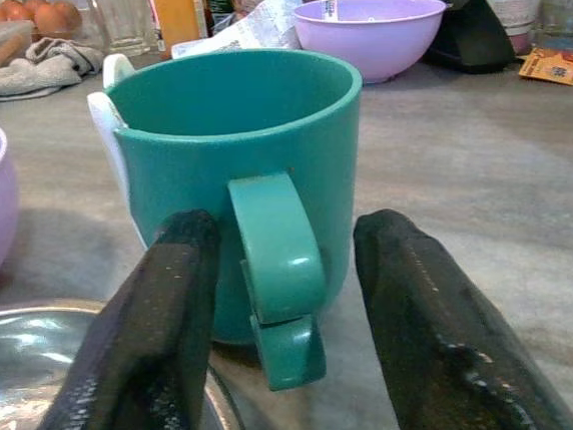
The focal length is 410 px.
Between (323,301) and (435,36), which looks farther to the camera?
(435,36)

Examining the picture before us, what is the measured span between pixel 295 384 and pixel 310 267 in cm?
4.6

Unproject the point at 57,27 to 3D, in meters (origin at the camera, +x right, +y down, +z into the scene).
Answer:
(-0.341, -0.279, 0.595)

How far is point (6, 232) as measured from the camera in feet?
0.603

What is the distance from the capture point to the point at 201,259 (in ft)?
0.253

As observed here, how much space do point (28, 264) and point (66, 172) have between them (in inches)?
4.09

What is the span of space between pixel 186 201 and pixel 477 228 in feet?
0.495

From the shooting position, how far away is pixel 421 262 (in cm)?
7.1

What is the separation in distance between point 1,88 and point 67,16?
22.9 centimetres

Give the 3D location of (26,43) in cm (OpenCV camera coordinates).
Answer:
(-34.7, -22.9, 53.4)

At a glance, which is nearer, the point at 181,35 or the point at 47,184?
the point at 47,184

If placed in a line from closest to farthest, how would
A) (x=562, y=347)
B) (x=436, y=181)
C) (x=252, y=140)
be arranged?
(x=252, y=140), (x=562, y=347), (x=436, y=181)

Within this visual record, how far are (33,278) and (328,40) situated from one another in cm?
28.5

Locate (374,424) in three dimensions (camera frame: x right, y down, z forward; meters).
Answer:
(0.026, 0.063, 0.124)

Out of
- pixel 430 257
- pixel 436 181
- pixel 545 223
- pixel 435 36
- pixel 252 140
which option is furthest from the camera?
pixel 435 36

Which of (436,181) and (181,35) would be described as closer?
(436,181)

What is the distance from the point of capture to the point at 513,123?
0.293 meters

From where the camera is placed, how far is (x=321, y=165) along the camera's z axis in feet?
0.376

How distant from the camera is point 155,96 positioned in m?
0.163

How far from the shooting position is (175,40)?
46.3cm

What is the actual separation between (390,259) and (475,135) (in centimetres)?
24.2

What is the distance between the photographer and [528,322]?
15.4 cm

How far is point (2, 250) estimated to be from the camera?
18.4 cm
